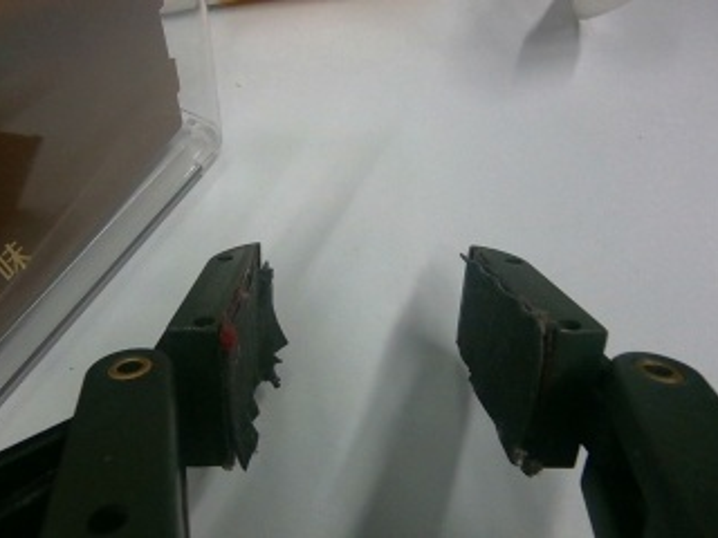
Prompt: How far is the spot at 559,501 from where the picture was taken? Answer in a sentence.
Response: The camera sees the spot at 559,501 at a depth of 10.2 cm.

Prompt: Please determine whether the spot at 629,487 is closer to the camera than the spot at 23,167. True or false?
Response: True

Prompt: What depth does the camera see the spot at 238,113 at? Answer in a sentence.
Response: The camera is separated from the spot at 238,113 by 14.7 cm.

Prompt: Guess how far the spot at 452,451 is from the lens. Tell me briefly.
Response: The depth of the spot at 452,451 is 10.4 cm.

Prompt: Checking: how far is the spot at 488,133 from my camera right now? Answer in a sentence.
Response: Judging by eye, the spot at 488,133 is 15.7 cm from the camera.

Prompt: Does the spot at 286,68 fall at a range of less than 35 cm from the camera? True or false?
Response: True

